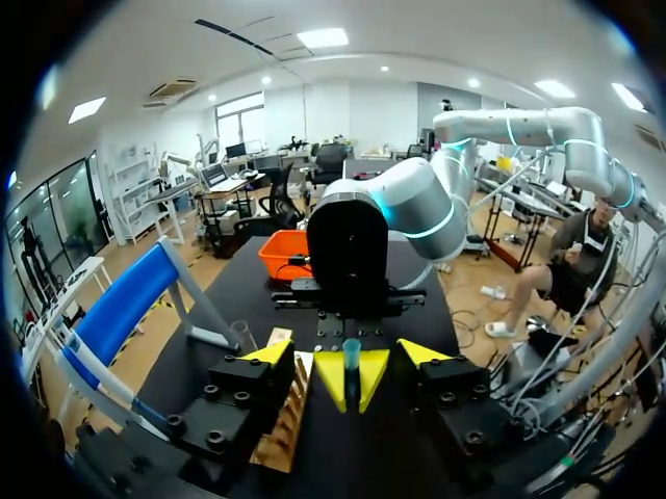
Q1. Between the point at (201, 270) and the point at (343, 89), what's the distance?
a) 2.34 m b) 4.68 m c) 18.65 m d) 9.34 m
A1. b)

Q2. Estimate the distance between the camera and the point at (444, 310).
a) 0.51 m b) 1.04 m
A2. a)

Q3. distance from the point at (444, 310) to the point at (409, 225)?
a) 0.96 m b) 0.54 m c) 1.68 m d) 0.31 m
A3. d)

